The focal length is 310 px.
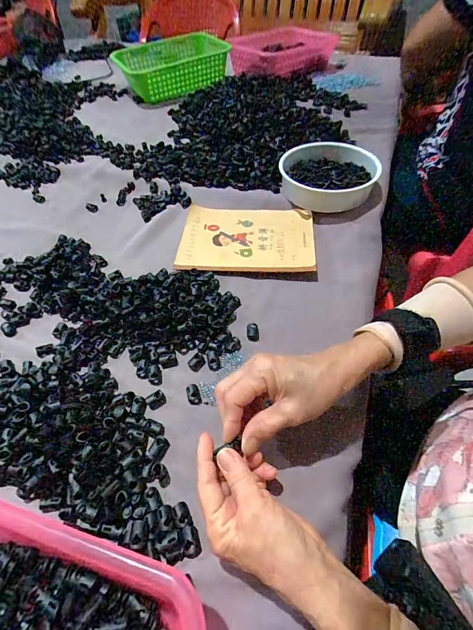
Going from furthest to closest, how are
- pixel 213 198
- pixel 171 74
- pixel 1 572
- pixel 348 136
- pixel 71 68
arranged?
pixel 71 68 → pixel 171 74 → pixel 348 136 → pixel 213 198 → pixel 1 572

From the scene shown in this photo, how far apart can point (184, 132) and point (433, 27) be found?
58.3 centimetres

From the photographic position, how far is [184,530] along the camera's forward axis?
265 mm

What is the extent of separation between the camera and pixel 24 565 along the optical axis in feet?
0.81

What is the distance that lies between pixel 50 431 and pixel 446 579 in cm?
37.7

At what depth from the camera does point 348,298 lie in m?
0.44

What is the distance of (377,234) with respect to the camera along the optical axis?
482 mm

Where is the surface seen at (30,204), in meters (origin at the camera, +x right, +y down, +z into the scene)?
(-0.401, -0.216, 0.597)

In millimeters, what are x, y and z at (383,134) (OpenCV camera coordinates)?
(346, -425, 724)

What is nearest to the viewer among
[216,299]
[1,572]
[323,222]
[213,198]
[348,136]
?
[1,572]

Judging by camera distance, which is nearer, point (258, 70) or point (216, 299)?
point (216, 299)

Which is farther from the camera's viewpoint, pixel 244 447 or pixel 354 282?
pixel 354 282

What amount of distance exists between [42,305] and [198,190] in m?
0.33

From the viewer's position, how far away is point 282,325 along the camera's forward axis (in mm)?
423

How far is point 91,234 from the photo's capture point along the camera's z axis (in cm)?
53.0

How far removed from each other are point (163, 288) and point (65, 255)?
0.18 metres

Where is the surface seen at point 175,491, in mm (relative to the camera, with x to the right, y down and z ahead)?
(-58, 167, 291)

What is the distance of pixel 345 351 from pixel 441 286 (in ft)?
0.41

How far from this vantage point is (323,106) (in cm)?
75.7

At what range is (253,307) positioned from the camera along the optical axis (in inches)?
16.73

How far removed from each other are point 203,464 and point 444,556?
0.22 metres

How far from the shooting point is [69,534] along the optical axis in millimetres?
212

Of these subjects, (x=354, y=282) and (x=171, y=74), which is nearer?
(x=354, y=282)
